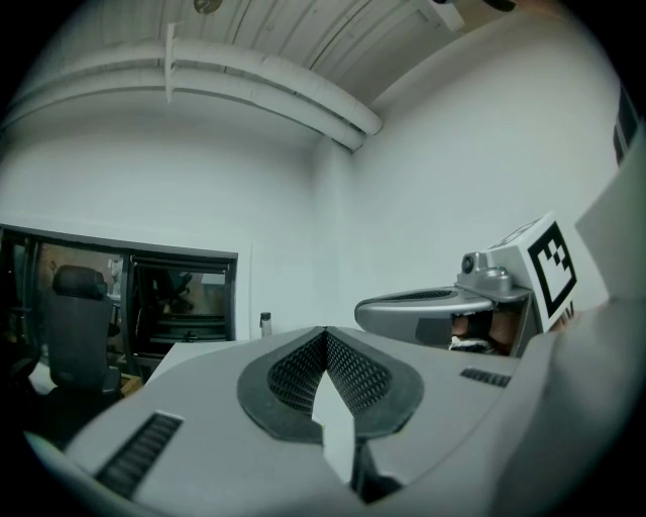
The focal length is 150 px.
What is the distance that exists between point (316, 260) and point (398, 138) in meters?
1.141

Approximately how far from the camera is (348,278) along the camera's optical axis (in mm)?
1008

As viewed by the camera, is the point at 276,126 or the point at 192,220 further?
the point at 276,126

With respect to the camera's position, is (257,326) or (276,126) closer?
(257,326)

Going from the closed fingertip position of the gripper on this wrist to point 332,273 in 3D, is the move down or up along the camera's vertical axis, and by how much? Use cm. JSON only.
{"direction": "down", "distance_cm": 7.0}

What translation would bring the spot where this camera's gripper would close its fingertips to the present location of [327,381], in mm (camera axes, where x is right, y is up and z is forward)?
(11, -419, 367)

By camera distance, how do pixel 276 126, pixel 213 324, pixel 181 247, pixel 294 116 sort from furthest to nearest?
pixel 276 126
pixel 213 324
pixel 294 116
pixel 181 247

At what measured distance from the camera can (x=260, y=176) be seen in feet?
3.910

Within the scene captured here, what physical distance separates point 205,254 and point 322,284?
935 millimetres

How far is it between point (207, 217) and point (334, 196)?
0.950 meters

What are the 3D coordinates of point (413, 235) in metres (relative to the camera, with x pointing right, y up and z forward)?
(0.538, 0.118, 0.822)

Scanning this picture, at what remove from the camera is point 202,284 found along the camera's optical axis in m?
1.083

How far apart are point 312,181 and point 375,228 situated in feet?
2.723

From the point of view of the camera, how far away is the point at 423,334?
8.8 cm

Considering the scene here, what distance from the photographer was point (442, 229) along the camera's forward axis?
679 mm

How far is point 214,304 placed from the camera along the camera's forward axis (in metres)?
1.114

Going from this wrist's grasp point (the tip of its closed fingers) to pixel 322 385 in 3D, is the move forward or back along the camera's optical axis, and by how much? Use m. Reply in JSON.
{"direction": "forward", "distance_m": 0.341}

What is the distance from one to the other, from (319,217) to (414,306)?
122.9 cm

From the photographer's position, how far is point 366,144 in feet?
3.780

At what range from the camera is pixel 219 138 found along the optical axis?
3.318 feet

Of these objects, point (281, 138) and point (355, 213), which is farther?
point (281, 138)

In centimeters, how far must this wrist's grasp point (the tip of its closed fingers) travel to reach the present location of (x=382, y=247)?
98.7

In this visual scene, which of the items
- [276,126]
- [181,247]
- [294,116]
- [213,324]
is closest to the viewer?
[181,247]

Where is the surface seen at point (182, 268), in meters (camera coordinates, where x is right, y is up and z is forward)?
(-1.112, -0.099, 0.954)

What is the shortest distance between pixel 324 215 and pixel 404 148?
77.9cm

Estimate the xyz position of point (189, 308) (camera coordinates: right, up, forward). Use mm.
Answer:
(-1119, -445, 1000)

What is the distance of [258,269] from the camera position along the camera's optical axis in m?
1.068
